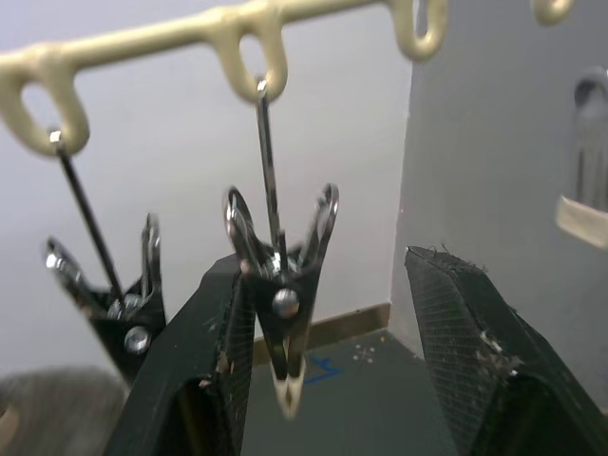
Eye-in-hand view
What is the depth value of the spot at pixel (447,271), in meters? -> The camera is 0.080 meters from the spot at pixel (447,271).
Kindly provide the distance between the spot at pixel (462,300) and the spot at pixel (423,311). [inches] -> It comes to 0.8 inches.
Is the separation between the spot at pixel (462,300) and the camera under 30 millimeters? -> no
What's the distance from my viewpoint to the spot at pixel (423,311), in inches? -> Roughly 3.6 inches.
